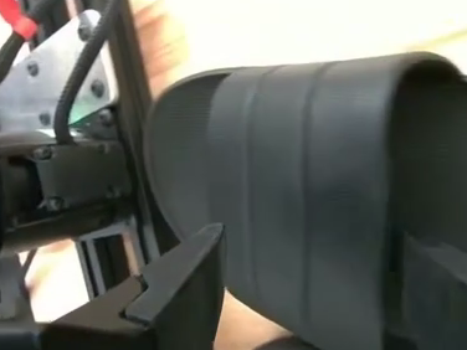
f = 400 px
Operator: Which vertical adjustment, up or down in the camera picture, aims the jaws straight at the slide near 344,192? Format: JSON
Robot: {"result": "up"}
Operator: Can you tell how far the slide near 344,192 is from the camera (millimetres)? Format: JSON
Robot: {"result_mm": 107}
